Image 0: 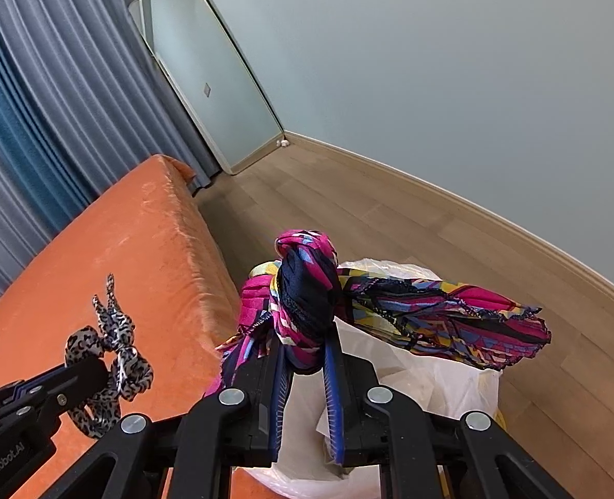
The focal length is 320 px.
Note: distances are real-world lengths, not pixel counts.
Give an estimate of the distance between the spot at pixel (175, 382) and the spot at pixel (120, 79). roughly 196.5 centimetres
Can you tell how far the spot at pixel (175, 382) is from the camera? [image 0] It's 37.8 centimetres away.
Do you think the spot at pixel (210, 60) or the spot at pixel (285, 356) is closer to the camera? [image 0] Should be the spot at pixel (285, 356).
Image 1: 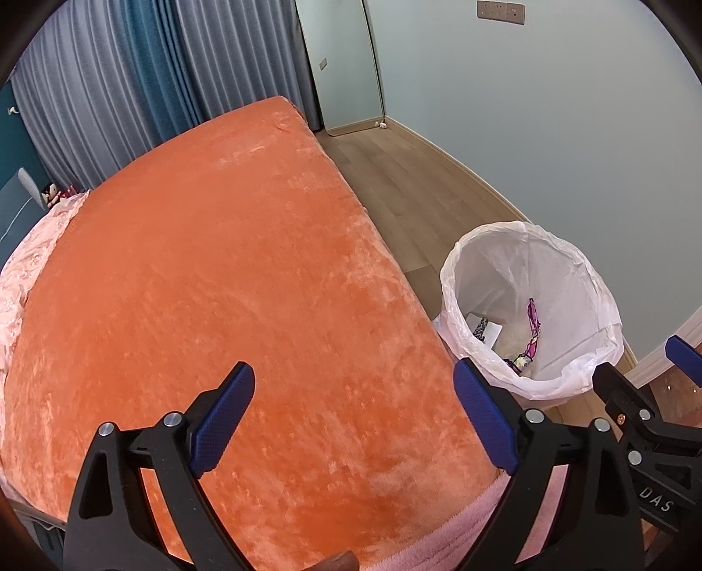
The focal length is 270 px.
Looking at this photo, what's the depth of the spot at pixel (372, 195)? Roughly 127.6 centimetres.
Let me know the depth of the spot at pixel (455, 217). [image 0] It's roughly 106.6 centimetres from the lens.
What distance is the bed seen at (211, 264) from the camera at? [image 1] About 40.0 centimetres.
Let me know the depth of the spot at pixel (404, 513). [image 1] The depth is 17.2 centimetres.
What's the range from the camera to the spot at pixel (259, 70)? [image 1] Maybe 136.6 centimetres.
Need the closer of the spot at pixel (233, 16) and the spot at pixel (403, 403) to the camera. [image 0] The nearer one is the spot at pixel (403, 403).
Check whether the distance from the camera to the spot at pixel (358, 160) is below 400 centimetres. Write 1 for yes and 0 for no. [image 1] 1
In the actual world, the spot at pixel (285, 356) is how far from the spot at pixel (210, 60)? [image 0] Approximately 220.6 centimetres.
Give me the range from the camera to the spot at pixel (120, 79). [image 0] 154.3 centimetres from the camera.
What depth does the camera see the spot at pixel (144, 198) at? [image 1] Approximately 65.9 centimetres.
